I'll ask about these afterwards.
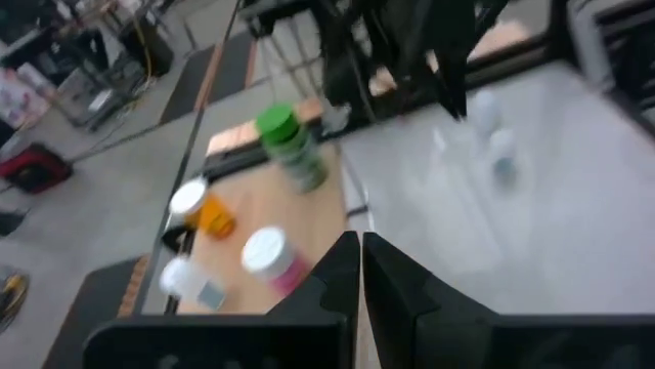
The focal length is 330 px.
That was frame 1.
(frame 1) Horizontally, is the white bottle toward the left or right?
left
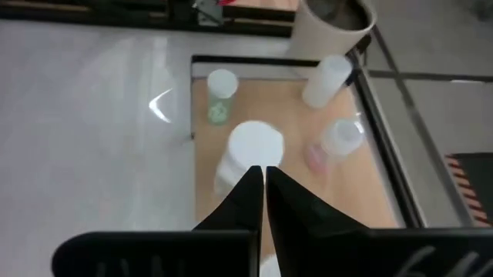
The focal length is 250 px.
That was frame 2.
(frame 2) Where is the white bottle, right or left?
right
